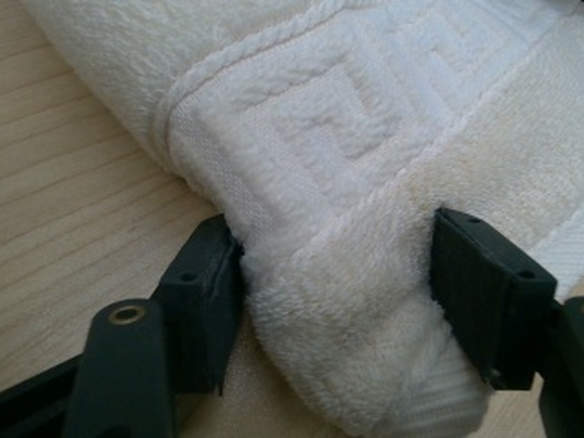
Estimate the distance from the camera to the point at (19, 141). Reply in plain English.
The range from the camera to the point at (19, 141) is 11.3 centimetres.
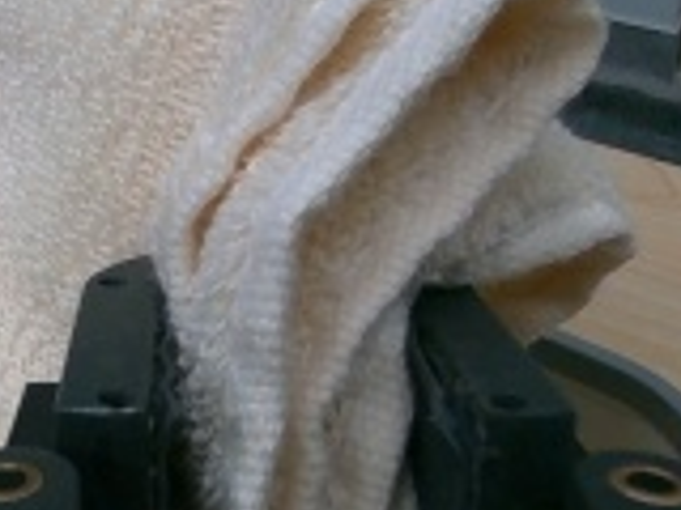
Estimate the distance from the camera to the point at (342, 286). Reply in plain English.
The range from the camera to the point at (342, 286) is 7.8 centimetres.
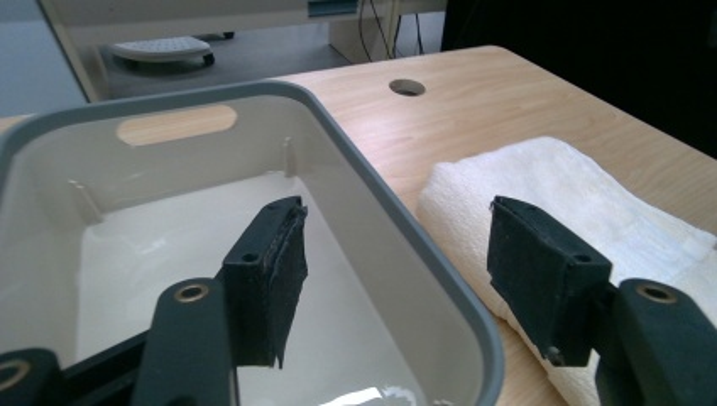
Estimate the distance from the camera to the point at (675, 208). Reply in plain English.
The range from the camera to the point at (675, 208) is 35.2 centimetres.
